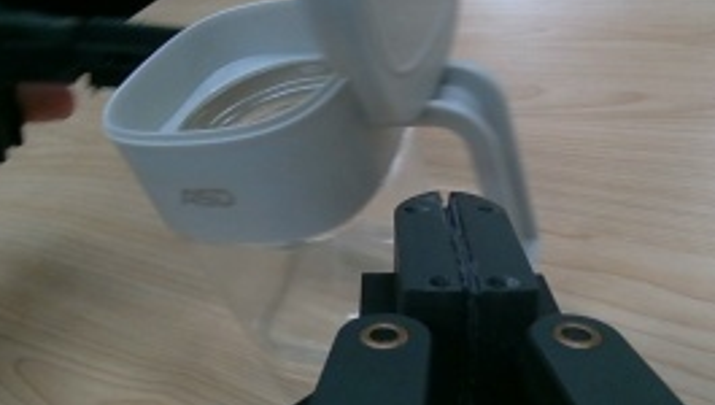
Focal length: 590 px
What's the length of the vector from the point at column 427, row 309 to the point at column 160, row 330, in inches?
7.6 inches
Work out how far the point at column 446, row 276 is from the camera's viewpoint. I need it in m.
0.083 meters
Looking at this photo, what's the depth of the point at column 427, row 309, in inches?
3.2 inches
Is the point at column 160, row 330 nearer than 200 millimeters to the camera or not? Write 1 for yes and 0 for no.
0
